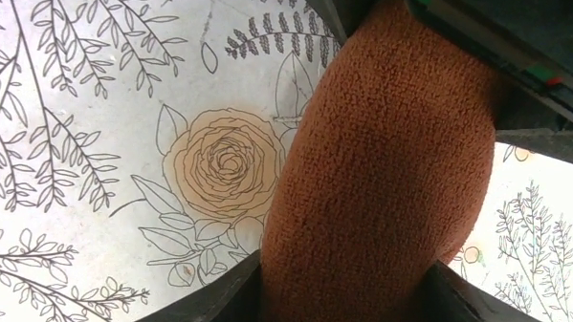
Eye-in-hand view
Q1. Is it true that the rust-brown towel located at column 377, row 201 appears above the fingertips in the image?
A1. yes

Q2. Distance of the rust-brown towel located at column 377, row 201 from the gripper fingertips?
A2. roughly 4.7 cm

